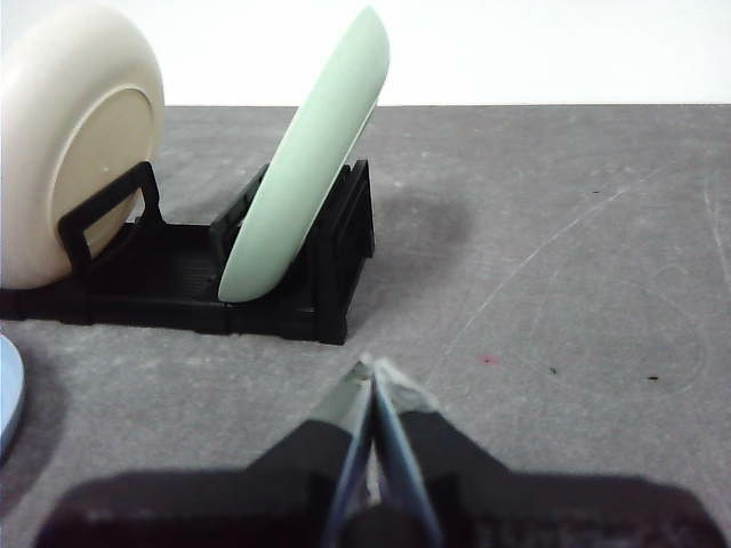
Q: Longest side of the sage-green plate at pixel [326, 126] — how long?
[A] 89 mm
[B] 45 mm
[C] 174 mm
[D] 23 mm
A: C
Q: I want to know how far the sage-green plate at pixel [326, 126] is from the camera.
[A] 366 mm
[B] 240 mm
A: B
